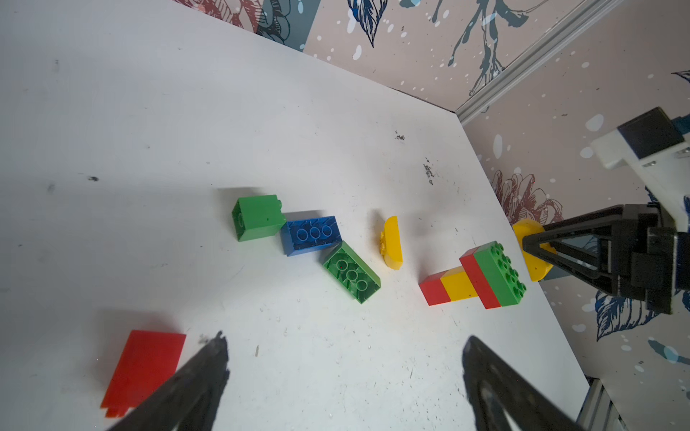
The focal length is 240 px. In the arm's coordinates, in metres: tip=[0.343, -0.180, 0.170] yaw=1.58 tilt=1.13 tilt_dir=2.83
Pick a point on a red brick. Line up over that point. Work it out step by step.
Red brick: at (144, 368)
Going straight down, the gripper lands at: (243, 362)
Gap right in the picture ≈ -0.066 m
Gap up in the picture ≈ -0.005 m
Picture right, in the arm's axes = (cos(yaw), sin(yaw)) = (cos(1.58), sin(1.58)) = (-0.009, 1.000)
Picture up, in the arm's axes = (-sin(yaw), cos(yaw)) = (-1.000, -0.009)
Move = gap right × picture right + gap up × picture up = -0.066 × (-0.009, 1.000) + (-0.005) × (-1.000, -0.009) = (0.006, -0.066) m
New position = tip + move = (0.343, -0.180) + (0.006, -0.066) = (0.349, -0.246) m
Distance to move = √(0.006² + (-0.066)²) = 0.066 m
Lined up before the move (within 0.02 m)? 0.066 ≥ 0.02, so no
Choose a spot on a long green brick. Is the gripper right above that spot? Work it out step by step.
Long green brick: at (351, 272)
Going straight down, the gripper lands at: (243, 362)
Gap right in the picture ≈ 0.098 m
Gap up in the picture ≈ 0.085 m
Picture right, in the arm's axes = (cos(yaw), sin(yaw)) = (cos(1.58), sin(1.58)) = (-0.009, 1.000)
Picture up, in the arm's axes = (-sin(yaw), cos(yaw)) = (-1.000, -0.009)
Move = gap right × picture right + gap up × picture up = 0.098 × (-0.009, 1.000) + 0.085 × (-1.000, -0.009) = (-0.086, 0.097) m
New position = tip + move = (0.343, -0.180) + (-0.086, 0.097) = (0.257, -0.083) m
Distance to move = √((-0.086)² + 0.097²) = 0.130 m
Lined up (within 0.02 m)? 0.130 ≥ 0.02, so no
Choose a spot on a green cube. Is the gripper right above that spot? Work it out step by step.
Green cube: at (257, 218)
Going straight down, the gripper lands at: (243, 362)
Gap right in the picture ≈ -0.018 m (measured parallel to the ground, though from here the point appears right of the landing spot)
Gap up in the picture ≈ 0.108 m
Picture right, in the arm's axes = (cos(yaw), sin(yaw)) = (cos(1.58), sin(1.58)) = (-0.009, 1.000)
Picture up, in the arm's axes = (-sin(yaw), cos(yaw)) = (-1.000, -0.009)
Move = gap right × picture right + gap up × picture up = -0.018 × (-0.009, 1.000) + 0.108 × (-1.000, -0.009) = (-0.108, -0.019) m
New position = tip + move = (0.343, -0.180) + (-0.108, -0.019) = (0.235, -0.199) m
Distance to move = √((-0.108)² + (-0.019)²) = 0.110 m
Lined up (within 0.02 m)? 0.110 ≥ 0.02, so no
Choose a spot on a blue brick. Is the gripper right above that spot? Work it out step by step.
Blue brick: at (311, 234)
Going straight down, the gripper lands at: (243, 362)
Gap right in the picture ≈ 0.048 m
Gap up in the picture ≈ 0.119 m
Picture right, in the arm's axes = (cos(yaw), sin(yaw)) = (cos(1.58), sin(1.58)) = (-0.009, 1.000)
Picture up, in the arm's axes = (-sin(yaw), cos(yaw)) = (-1.000, -0.009)
Move = gap right × picture right + gap up × picture up = 0.048 × (-0.009, 1.000) + 0.119 × (-1.000, -0.009) = (-0.119, 0.047) m
New position = tip + move = (0.343, -0.180) + (-0.119, 0.047) = (0.224, -0.133) m
Distance to move = √((-0.119)² + 0.047²) = 0.128 m
Lined up (within 0.02 m)? 0.128 ≥ 0.02, so no
